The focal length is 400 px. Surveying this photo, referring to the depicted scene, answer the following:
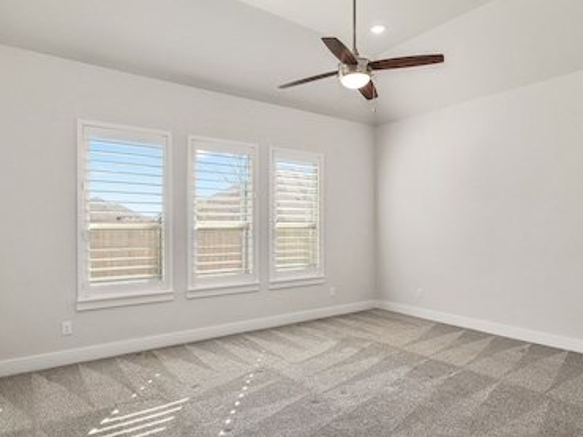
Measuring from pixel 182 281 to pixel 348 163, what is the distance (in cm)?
304

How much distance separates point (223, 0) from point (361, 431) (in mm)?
3573

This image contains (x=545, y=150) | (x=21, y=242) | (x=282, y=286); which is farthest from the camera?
(x=282, y=286)

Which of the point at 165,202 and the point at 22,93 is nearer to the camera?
the point at 22,93

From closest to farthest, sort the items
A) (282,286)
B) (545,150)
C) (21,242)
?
(21,242) → (545,150) → (282,286)

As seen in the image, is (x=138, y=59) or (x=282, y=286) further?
(x=282, y=286)

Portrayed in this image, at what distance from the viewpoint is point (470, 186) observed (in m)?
5.10

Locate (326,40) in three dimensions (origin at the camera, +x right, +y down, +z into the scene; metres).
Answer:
(0.22, -1.08, 2.50)

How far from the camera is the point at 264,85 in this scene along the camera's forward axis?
16.0 feet

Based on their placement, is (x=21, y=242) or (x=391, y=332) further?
(x=391, y=332)

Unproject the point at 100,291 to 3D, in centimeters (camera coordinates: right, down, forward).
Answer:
(-191, 74, 408)

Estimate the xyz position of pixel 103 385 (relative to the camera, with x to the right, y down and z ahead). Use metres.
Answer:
(-1.56, 1.41, 3.37)

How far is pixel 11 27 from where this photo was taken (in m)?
3.53

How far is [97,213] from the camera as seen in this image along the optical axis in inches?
160

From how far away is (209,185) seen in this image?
4.79 meters

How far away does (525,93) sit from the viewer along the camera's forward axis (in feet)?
14.9

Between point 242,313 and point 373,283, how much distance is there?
239 cm

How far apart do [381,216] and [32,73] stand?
4.72 m

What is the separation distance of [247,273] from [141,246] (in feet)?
4.45

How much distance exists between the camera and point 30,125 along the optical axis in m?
3.79

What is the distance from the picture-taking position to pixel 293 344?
4.44 meters

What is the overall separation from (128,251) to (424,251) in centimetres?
385

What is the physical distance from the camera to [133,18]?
144 inches
